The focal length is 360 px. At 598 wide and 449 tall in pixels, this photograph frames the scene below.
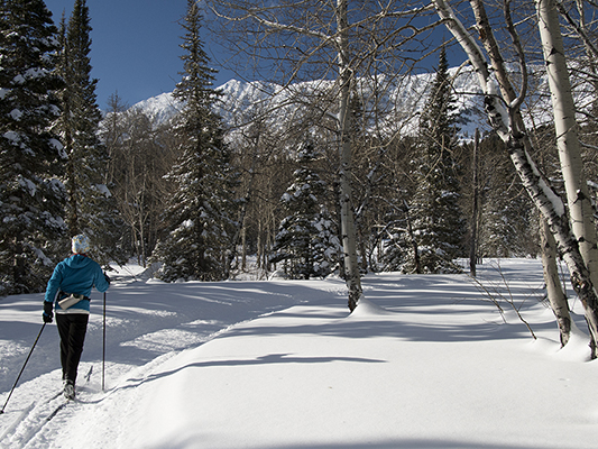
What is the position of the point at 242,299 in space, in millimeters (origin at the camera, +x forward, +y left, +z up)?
(10792, 1672, -2229)

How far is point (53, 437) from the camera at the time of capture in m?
3.04

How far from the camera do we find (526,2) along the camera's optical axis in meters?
4.15

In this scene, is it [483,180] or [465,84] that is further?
[483,180]

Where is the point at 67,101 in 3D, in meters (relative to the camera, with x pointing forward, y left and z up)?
(16.42, 10.53, 5.60)

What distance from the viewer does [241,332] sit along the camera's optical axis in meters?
5.99

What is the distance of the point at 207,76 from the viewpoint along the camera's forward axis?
58.6 ft

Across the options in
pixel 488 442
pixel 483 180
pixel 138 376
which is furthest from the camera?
pixel 483 180

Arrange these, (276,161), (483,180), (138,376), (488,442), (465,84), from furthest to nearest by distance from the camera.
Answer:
(483,180) > (276,161) > (465,84) > (138,376) > (488,442)

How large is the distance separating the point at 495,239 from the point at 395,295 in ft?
122

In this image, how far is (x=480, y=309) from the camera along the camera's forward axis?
23.6 feet

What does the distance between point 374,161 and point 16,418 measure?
27.1ft

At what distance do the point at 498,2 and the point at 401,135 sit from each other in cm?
176

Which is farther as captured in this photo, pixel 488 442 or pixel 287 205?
pixel 287 205

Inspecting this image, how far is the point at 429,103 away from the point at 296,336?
3.60 m

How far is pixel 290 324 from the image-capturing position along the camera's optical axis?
6499mm

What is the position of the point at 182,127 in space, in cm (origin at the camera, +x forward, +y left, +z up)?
(1810, 584, 486)

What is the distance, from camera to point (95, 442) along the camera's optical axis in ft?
9.16

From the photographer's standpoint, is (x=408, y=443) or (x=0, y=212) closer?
(x=408, y=443)

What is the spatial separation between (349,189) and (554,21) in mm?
4390

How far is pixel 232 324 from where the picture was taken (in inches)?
315

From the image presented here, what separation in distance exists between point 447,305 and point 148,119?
36143mm

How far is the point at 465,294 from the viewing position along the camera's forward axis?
1074 centimetres
